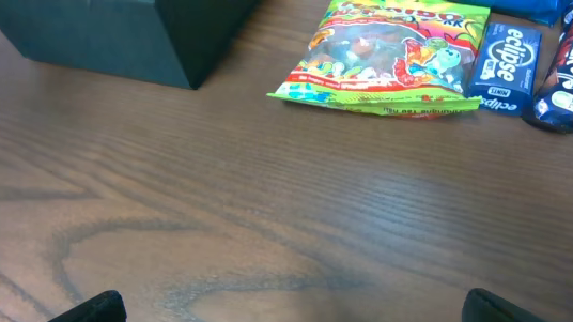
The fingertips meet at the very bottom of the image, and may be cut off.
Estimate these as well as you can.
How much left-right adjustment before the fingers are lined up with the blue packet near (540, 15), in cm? 20.8 to the right
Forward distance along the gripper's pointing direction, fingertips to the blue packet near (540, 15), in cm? 25.1
